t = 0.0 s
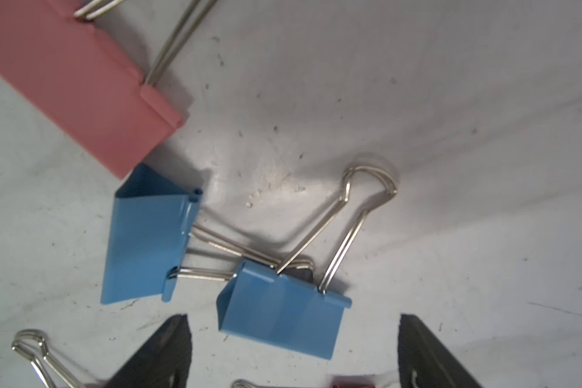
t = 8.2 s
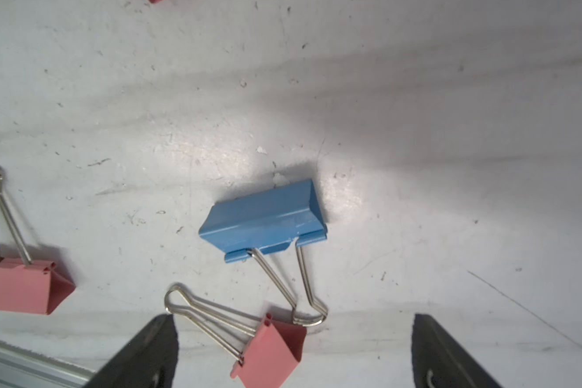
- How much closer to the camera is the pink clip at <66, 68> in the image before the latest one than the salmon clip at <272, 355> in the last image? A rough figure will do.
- 8 cm
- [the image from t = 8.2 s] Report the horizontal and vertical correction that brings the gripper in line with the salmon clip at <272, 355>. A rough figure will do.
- 1 cm to the left, 7 cm down
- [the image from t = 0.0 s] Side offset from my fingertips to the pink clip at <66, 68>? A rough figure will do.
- 6 cm to the left
